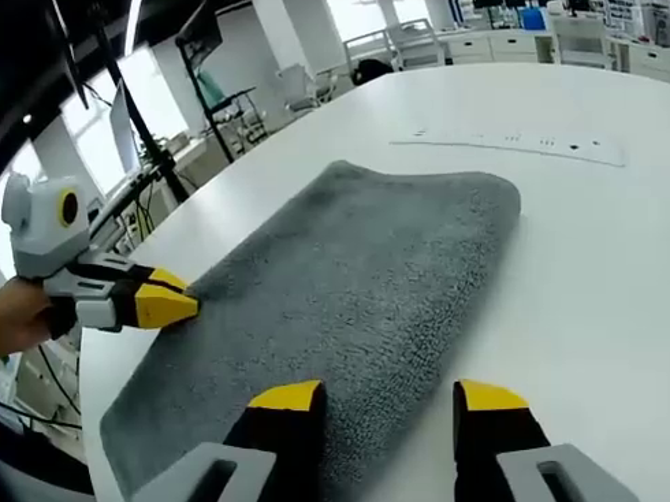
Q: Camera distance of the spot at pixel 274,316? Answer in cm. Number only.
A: 17
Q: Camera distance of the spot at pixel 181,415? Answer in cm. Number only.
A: 14
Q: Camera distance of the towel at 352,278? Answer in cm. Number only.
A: 17
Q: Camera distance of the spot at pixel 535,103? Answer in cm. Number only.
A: 32
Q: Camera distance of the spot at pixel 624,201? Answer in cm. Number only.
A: 14
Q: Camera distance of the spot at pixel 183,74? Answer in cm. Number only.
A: 360
